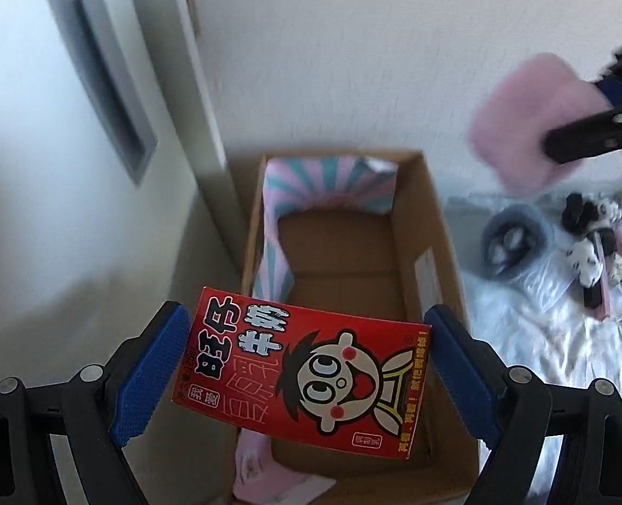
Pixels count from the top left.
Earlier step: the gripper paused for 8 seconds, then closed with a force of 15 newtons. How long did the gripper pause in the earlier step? 8 seconds
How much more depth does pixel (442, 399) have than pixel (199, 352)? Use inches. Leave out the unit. 6.0
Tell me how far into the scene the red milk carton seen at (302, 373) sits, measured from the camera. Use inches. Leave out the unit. 3.8
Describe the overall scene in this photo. A gripper with blue pads holds a red package printed with a cartoon face in front of an open cardboard box that has striped pink and blue material inside. A pale panel stands on the left, and a second gripper at the upper right holds something soft and pink. On the right there are small black-and-white figures and a rounded container on a shiny, crinkled surface.
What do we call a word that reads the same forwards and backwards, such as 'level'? A word that reads the same in both directions is called a palindrome.
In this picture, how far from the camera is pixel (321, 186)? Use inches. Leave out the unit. 14.0
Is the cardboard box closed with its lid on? No, the cardboard box is open at the top.
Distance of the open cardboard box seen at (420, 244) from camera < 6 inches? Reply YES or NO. NO
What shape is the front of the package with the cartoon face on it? A rectangle
